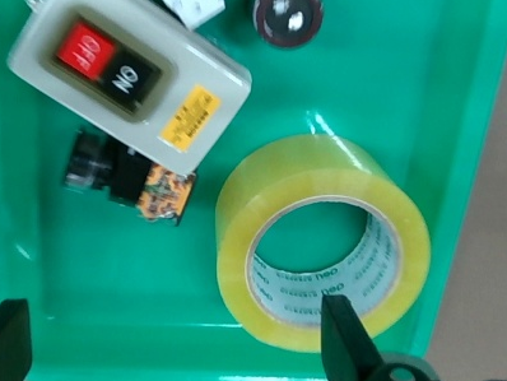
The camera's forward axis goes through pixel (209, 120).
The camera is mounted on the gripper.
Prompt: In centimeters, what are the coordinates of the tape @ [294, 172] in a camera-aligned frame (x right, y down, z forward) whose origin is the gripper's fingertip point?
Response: 5.3, -3.6, 8.2

